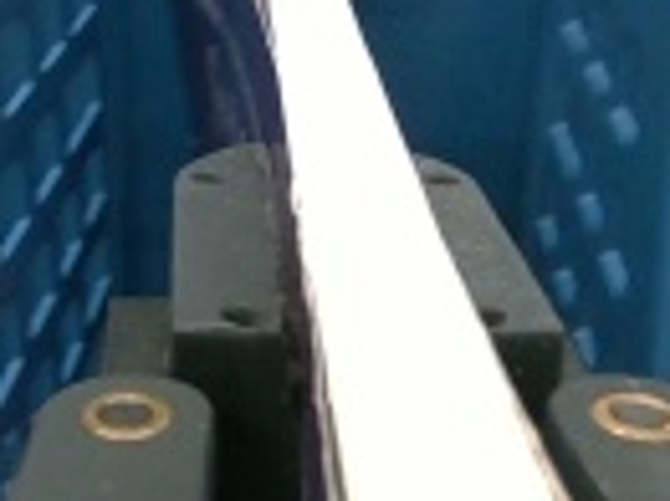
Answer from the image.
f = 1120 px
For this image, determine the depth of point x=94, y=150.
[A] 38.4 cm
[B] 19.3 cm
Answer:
B
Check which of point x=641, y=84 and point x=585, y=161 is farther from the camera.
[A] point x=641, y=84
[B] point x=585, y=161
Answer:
B
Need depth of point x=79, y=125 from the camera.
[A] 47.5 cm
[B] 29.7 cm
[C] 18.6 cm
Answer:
C
